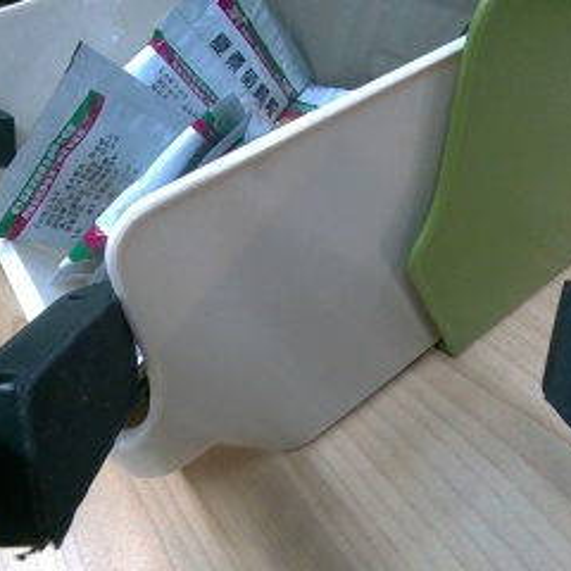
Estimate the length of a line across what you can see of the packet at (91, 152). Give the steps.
True size ≈ 6.4 cm
Edges: (35, 243), (135, 81)
Size in the image = √((135 - 35)² + (243 - 81)²) = 190 px
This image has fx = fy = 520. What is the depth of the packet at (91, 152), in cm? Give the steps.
Depth = focal length × true size / size in the image = 520 × 6.4 / 190 = 17.5 cm
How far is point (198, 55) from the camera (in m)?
0.187
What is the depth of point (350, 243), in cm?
10.6
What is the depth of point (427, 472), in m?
0.161
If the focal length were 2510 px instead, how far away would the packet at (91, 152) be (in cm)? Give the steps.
Depth = focal length × true size / size in the image = 2510 × 6.4 / 190 = 84.5 cm
